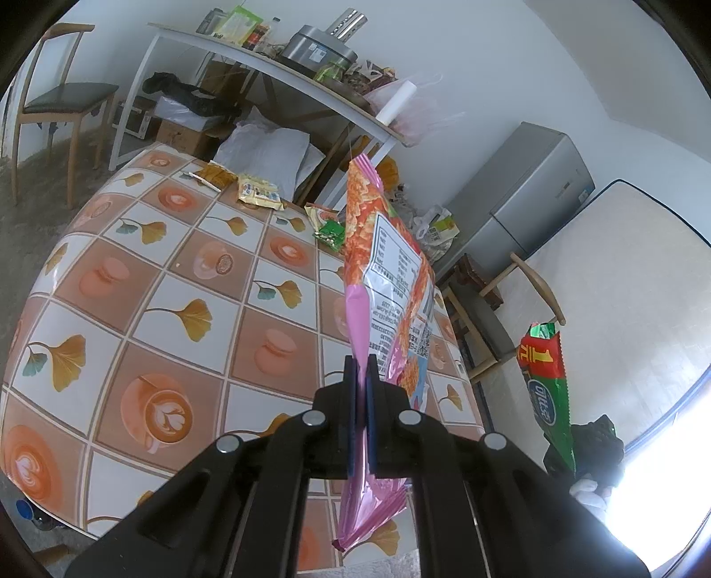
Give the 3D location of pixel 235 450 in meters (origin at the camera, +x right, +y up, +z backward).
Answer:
(-0.034, -0.043, -0.064)

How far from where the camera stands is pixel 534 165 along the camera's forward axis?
4.823 ft

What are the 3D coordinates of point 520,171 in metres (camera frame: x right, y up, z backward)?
(1.207, 0.924, -1.587)

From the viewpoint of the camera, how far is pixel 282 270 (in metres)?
0.39

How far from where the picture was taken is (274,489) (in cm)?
5.1

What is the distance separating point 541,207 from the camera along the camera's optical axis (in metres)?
1.61

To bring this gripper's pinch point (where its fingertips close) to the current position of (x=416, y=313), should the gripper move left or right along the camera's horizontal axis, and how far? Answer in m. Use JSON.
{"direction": "right", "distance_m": 0.035}

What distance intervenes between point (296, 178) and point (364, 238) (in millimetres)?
1479

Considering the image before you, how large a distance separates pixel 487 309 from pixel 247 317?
47.46 inches

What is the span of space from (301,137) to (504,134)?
178.6 centimetres

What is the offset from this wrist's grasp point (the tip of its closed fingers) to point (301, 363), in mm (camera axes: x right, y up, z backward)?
(-60, -39, -170)

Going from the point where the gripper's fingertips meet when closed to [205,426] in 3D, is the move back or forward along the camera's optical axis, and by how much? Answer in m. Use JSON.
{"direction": "forward", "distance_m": 0.054}

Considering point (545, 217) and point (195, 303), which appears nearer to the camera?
point (195, 303)

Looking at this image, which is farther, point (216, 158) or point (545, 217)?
point (545, 217)

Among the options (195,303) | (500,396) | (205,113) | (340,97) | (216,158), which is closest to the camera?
(195,303)

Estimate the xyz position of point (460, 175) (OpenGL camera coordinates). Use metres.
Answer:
(0.924, 1.072, -2.120)

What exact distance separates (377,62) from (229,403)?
2306mm

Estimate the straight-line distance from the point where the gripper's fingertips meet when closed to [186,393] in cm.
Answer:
16.3

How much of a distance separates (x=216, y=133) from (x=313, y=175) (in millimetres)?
669

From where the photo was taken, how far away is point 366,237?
0.441ft

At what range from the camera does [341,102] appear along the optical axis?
743 mm

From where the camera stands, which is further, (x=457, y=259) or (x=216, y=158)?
(x=457, y=259)

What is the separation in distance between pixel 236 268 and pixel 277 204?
0.21m

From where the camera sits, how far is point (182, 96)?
0.80 m

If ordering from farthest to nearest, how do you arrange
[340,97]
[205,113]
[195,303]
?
[205,113] → [340,97] → [195,303]

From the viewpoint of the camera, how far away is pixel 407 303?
0.482 ft

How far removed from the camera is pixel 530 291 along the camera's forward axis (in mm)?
1587
